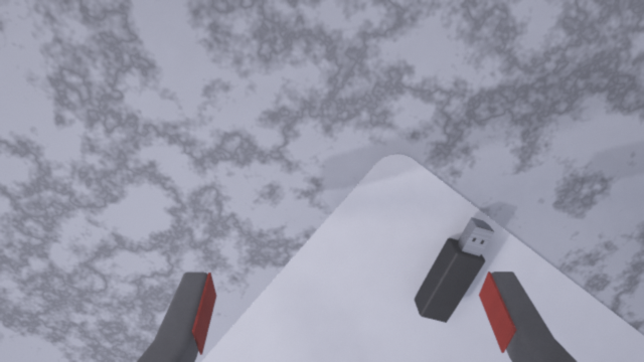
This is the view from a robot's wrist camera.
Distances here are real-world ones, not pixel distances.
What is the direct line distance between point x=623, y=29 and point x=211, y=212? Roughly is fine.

154 mm

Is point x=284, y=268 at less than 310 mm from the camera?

yes

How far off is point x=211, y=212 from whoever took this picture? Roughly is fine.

148 mm

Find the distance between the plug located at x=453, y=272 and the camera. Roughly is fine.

150 mm

